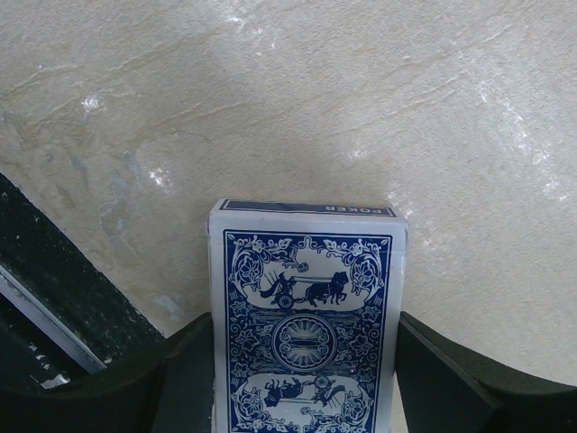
distance from camera to the spot at (391, 203) ... 14 cm
camera range to the black rail at (4, 262) ... 16 cm
camera depth of the spot at (532, 56) ... 13 cm
distance from the black rail at (4, 262) to the spot at (391, 203) ... 15 cm
depth to the spot at (483, 165) ... 14 cm
